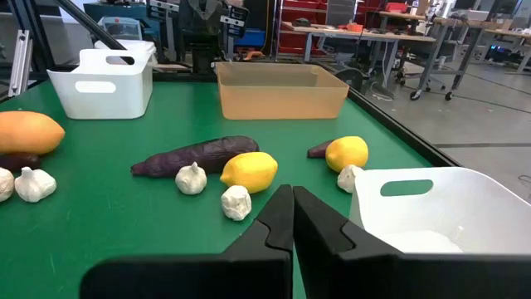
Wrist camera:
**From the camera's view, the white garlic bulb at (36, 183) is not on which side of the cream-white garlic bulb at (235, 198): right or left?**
Right.

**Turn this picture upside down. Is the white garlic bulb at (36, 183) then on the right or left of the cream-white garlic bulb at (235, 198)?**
Right.

